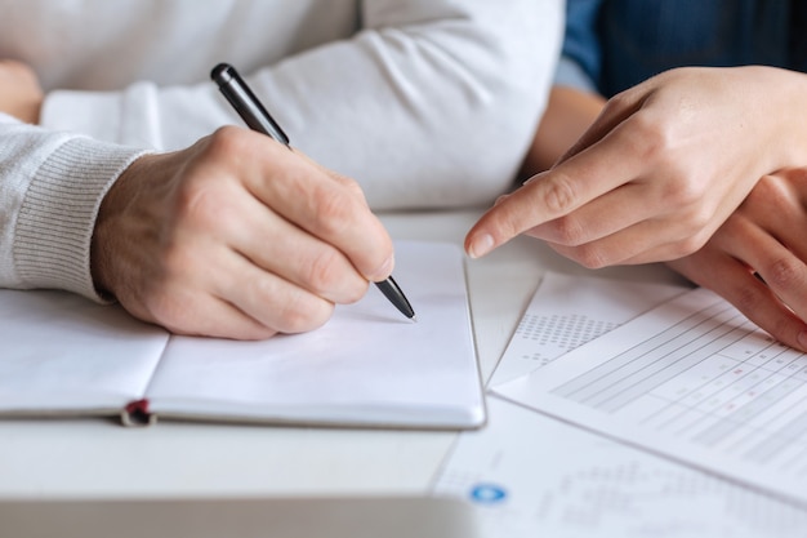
the black pen at (277, 133) major axis length (centimetres) = 13.0
